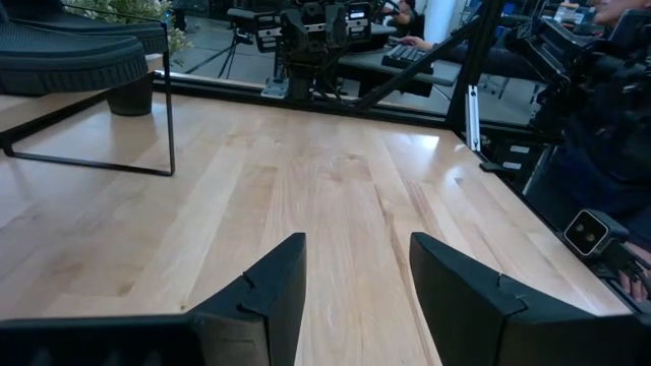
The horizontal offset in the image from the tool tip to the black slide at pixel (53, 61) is 17.0 centimetres left.
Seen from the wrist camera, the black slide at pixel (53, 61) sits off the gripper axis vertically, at 5.9 centimetres up.
